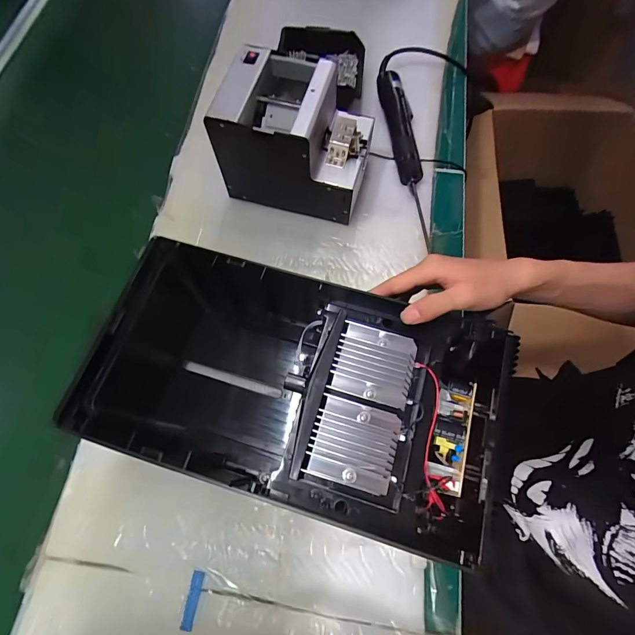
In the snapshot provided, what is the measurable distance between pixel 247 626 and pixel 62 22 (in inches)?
63.58

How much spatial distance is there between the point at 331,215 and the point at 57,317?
0.498 metres

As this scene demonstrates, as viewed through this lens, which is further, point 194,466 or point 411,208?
point 411,208

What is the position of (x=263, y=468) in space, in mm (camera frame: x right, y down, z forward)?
(-59, 164, 399)

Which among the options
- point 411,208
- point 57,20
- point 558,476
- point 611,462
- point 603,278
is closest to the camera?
point 611,462

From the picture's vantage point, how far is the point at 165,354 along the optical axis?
0.449 metres

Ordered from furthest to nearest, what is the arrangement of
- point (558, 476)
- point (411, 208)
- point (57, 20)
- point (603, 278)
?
point (57, 20)
point (411, 208)
point (603, 278)
point (558, 476)

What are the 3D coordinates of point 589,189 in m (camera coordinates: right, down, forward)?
(0.923, -0.436, 1.249)

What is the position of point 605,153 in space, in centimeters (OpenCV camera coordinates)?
(90.4, -51.5, 115.7)

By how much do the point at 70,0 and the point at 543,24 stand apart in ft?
4.456

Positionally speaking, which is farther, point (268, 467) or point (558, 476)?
point (268, 467)

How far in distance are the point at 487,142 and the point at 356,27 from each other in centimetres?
49.9

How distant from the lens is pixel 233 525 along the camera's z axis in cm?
38.8

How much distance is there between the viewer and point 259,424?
0.421 m

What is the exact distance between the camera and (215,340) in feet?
1.490

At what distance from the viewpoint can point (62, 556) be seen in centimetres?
38.2

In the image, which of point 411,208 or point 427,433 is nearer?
point 427,433

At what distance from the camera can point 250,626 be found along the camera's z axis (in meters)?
0.358

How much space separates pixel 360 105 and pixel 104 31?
3.447 feet

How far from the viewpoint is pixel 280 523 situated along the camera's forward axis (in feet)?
1.281

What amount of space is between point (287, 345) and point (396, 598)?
0.932ft

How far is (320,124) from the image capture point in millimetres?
500

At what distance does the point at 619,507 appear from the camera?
0.811ft
